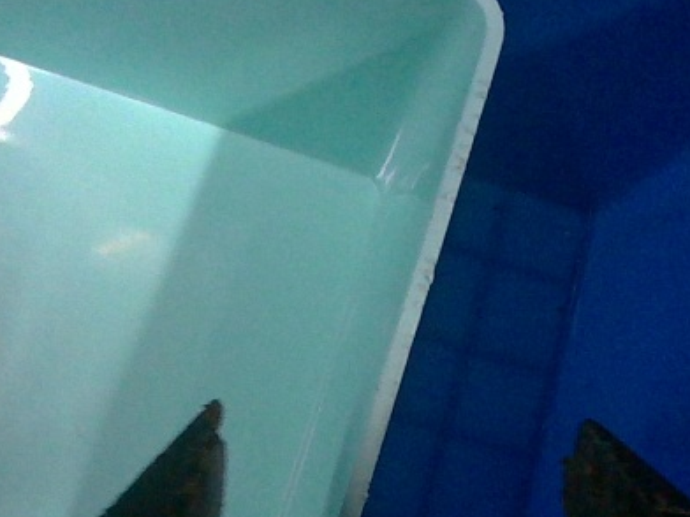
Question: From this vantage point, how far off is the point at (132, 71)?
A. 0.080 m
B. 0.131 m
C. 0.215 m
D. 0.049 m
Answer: C. 0.215 m

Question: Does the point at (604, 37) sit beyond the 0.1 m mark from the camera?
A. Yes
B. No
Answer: A. Yes

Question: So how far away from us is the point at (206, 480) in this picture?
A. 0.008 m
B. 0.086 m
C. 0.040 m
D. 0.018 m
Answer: B. 0.086 m

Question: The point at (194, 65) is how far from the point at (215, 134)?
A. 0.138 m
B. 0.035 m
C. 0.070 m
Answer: B. 0.035 m

